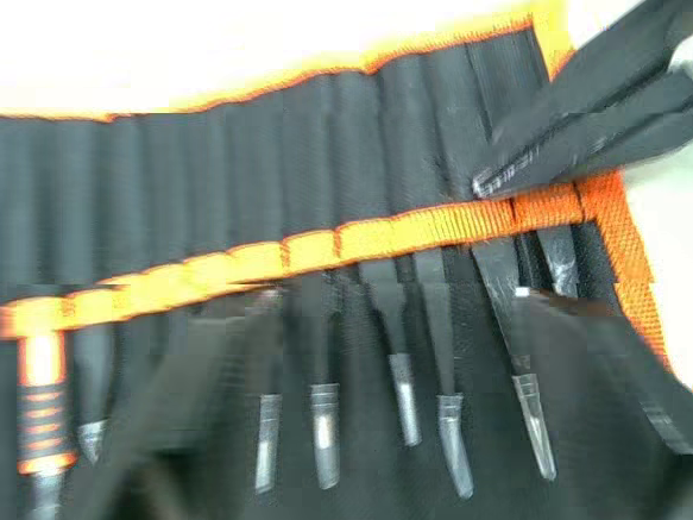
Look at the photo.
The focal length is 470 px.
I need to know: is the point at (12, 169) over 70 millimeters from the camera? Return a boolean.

True

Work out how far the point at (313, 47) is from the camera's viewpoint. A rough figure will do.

146 millimeters

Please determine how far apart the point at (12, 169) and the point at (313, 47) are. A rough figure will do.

105 millimeters

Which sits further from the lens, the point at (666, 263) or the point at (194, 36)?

The point at (194, 36)

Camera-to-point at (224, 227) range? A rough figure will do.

124 millimeters

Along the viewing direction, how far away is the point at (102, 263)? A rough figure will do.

128 millimeters

